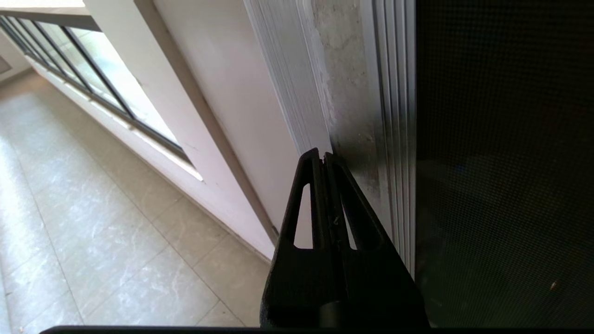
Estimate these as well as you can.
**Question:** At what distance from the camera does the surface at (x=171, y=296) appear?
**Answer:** The distance between the lens and the surface at (x=171, y=296) is 1.586 m.

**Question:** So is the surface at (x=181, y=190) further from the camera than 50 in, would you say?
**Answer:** yes

